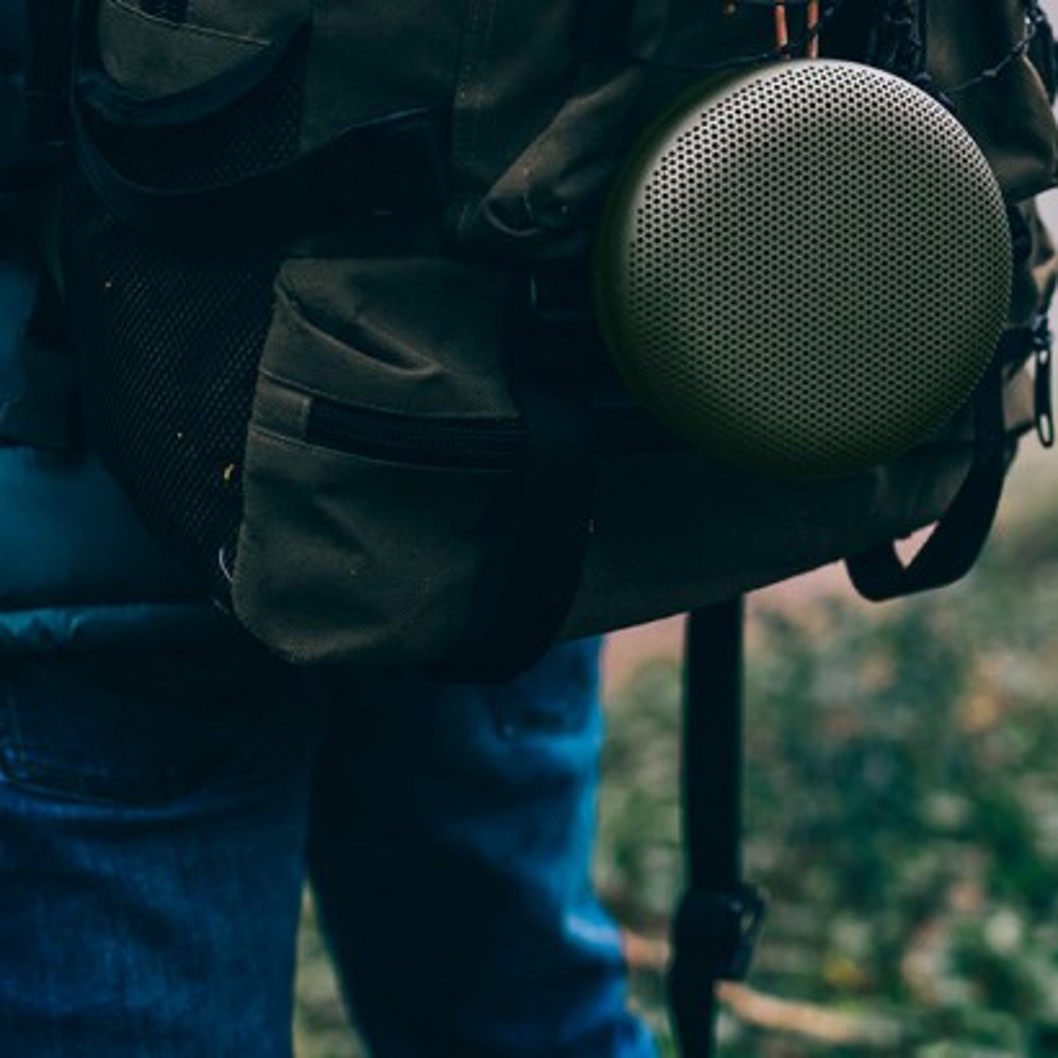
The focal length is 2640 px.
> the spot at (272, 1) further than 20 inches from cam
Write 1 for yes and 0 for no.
1
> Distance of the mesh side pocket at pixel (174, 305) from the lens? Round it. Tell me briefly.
35 inches, roughly.
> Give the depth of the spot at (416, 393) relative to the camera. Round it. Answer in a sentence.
The spot at (416, 393) sits about 34 inches away.
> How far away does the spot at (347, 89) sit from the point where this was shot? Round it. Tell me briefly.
Depth: 34 inches.
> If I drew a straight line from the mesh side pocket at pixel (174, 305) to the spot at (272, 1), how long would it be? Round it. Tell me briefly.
4 inches or so.
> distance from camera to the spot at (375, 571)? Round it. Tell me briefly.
Roughly 34 inches from the viewpoint.
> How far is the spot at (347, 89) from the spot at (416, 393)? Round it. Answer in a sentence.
That's roughly 4 inches.
